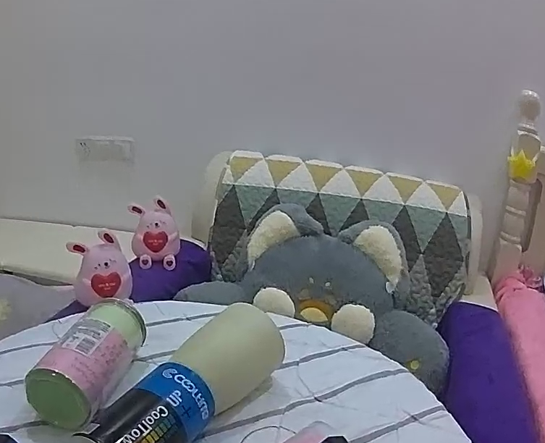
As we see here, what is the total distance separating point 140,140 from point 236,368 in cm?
116.6

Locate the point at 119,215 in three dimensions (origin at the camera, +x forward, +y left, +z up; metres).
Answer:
(1.491, 0.523, 0.031)

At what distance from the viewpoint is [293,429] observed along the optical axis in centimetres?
35.6

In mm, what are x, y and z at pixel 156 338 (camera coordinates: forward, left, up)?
(473, 128, -129)

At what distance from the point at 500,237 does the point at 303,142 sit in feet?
1.98

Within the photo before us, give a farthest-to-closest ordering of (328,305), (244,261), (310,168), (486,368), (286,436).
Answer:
(310,168)
(244,261)
(328,305)
(486,368)
(286,436)

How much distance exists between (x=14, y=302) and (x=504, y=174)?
1.37 metres

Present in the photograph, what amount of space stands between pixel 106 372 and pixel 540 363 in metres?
0.82

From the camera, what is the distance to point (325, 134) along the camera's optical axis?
123.2 cm

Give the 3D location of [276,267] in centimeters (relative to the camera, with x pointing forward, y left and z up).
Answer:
(99.5, -1.0, -10.1)

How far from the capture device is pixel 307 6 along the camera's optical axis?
1.14 m

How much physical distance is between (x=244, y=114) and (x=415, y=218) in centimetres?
55.7

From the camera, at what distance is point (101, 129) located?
4.649 ft

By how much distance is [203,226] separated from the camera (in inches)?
46.82

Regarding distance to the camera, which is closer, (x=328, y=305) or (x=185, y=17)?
(x=328, y=305)

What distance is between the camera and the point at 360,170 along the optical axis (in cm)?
118.3

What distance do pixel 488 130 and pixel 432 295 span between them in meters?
0.48

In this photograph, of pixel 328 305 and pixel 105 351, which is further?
pixel 328 305

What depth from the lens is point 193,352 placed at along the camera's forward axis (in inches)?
14.23

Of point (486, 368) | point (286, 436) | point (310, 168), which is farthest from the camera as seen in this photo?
point (310, 168)

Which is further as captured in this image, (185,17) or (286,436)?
(185,17)

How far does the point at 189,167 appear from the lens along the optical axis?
137.4cm

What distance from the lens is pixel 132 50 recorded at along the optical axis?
130.8 cm
